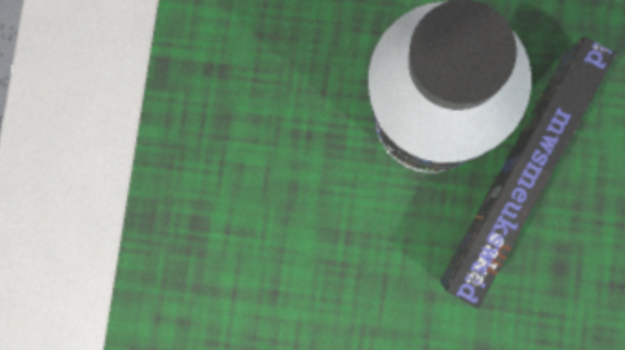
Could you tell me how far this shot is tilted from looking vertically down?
7°.

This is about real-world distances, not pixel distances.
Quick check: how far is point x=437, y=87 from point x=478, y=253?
0.122 m.

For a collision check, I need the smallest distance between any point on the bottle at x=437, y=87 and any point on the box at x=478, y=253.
0.014 m.

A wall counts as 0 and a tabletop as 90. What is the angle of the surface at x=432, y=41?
90°.

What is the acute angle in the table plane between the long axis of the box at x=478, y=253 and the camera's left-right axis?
60°.

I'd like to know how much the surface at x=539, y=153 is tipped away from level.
0°.

